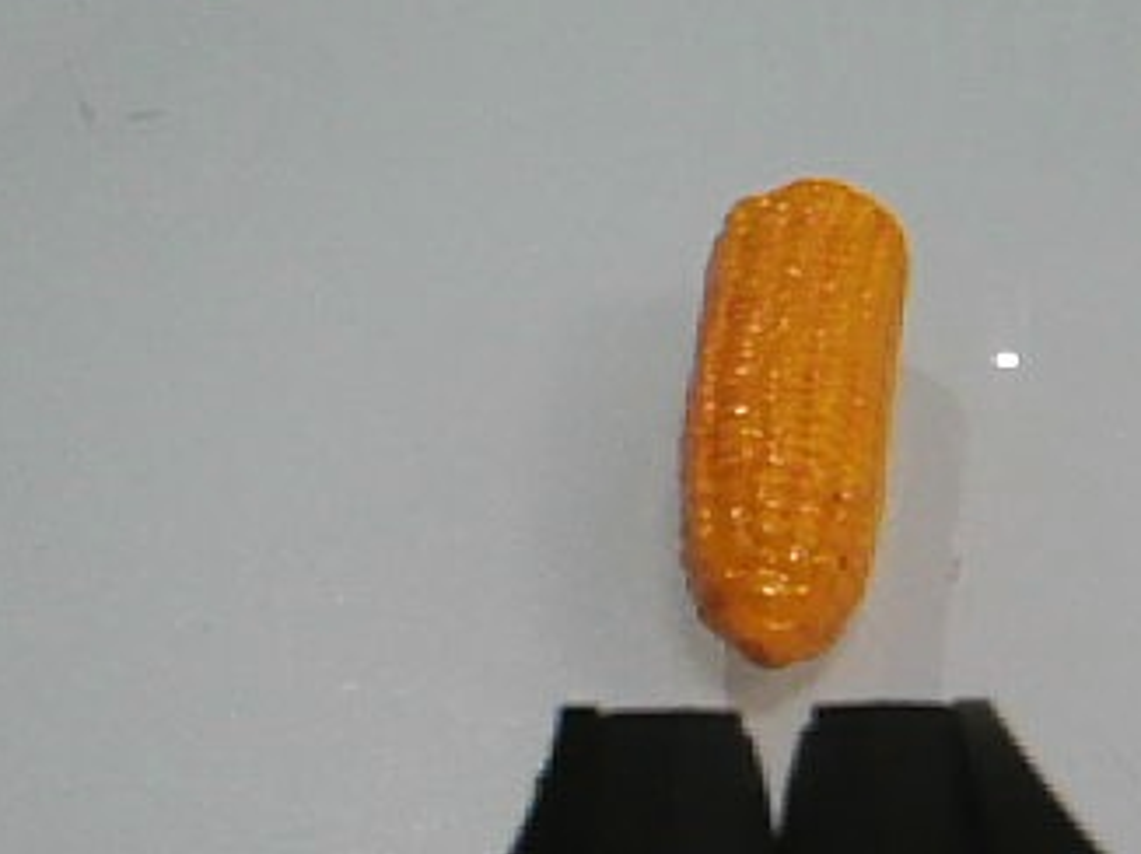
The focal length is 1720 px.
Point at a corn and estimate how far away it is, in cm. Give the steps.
Position in the image: (789, 407)
Edge pixels: (686, 411), (891, 431)
Size in pixels = √((891 - 686)² + (431 - 411)²) = 206 px
Physical size ≈ 4.1 cm
Distance from the camera = focal length × physical size / size in pixels = 1720 × 4.1 / 206 = 34.2 cm
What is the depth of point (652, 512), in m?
0.371
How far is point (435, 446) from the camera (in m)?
0.394
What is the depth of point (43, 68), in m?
0.569
